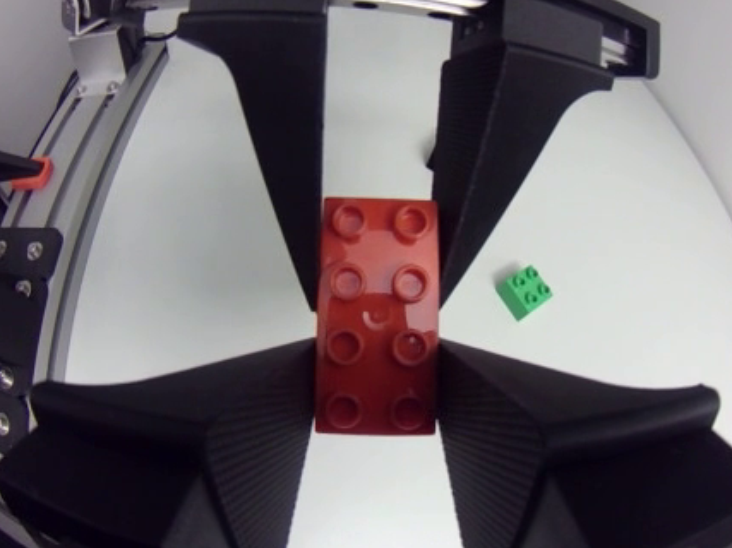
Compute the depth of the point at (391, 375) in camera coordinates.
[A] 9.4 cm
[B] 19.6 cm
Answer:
A
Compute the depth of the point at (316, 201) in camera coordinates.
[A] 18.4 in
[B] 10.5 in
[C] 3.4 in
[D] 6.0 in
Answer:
C
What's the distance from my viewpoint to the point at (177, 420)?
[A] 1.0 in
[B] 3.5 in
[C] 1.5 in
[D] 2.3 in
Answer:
C
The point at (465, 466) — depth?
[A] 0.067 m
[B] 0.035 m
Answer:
A
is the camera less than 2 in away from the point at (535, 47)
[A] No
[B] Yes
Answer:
A
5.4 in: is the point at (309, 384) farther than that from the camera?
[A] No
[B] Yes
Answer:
A
